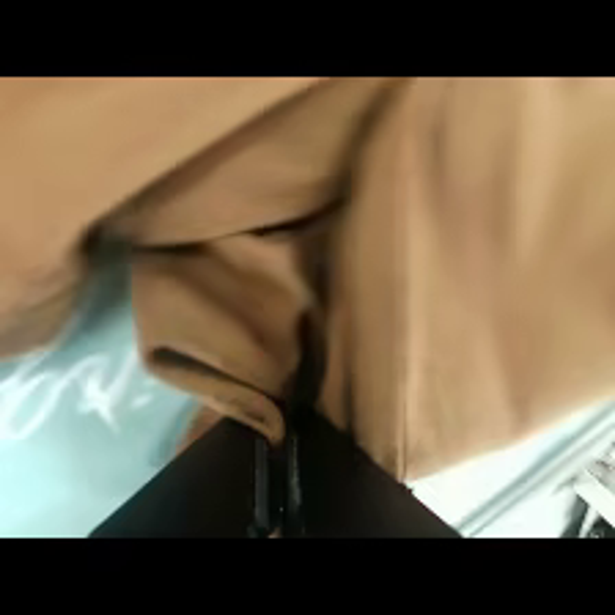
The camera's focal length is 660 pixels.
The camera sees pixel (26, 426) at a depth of 15 cm.
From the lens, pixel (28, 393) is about 15 cm away.
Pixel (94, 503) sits 18 cm from the camera.
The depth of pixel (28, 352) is 14 cm.
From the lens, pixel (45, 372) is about 15 cm away.
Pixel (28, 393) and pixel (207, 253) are 5 cm apart.
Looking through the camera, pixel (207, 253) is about 14 cm away.
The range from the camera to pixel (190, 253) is 14 cm.
